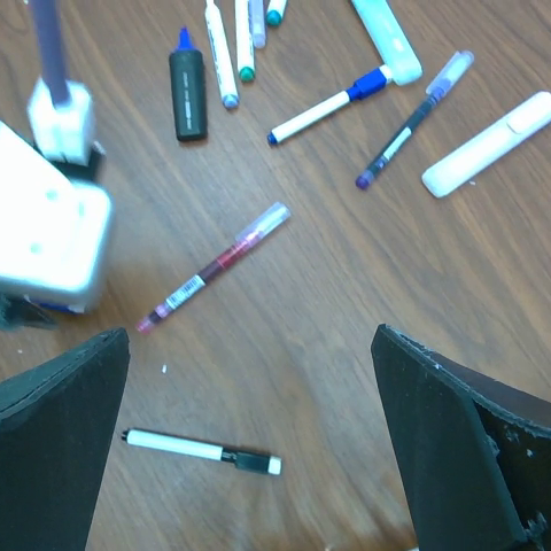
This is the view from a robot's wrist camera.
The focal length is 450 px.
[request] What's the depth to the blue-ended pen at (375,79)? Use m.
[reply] 0.351 meters
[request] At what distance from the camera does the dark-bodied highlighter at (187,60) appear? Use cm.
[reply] 35.9 centimeters
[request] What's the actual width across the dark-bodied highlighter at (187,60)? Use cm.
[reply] 2.8 centimeters
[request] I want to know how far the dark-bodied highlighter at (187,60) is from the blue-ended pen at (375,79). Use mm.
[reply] 150 millimeters
